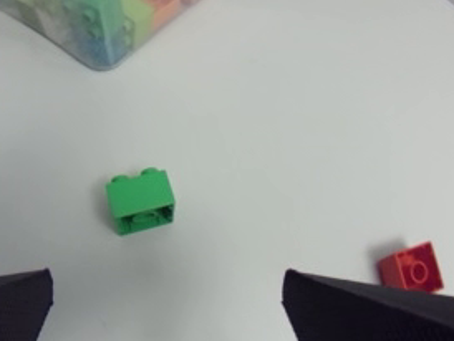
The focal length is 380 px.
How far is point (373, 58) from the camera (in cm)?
27.7
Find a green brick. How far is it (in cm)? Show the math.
Location: (140, 202)
Edge pixels: (108, 209), (172, 192)
Size in pixels = √((172 − 108)² + (209 − 192)²) = 66 px
True size ≈ 3.3 cm
Distance from the camera = focal length × true size / size in pixels = 380 × 3.3 / 66 = 19.0 cm
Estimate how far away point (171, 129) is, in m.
0.24
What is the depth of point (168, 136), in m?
0.24
